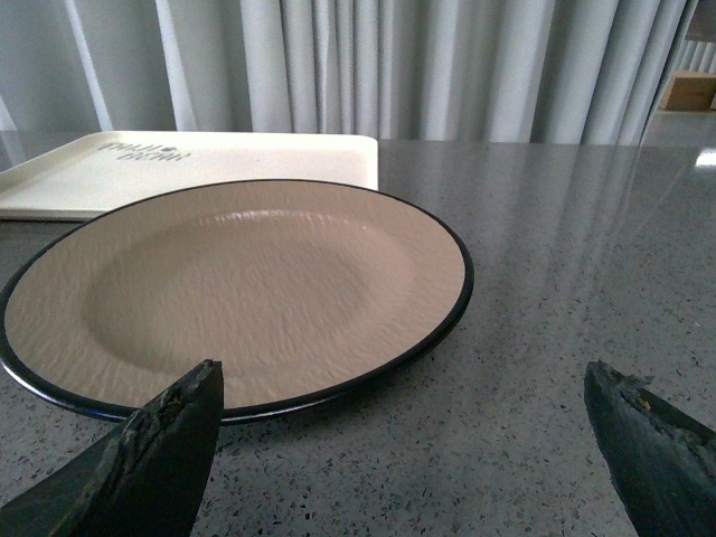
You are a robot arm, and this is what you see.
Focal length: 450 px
**Question:** Does the end effector need a leftward or rightward shift to align with the plate @ (311, 285)? Tell me briefly.
**Answer:** left

**Question:** How much more forward travel do the fingers need to be level with the plate @ (311, 285)? Tell me briefly.
**Answer:** Estimated 14.6cm.

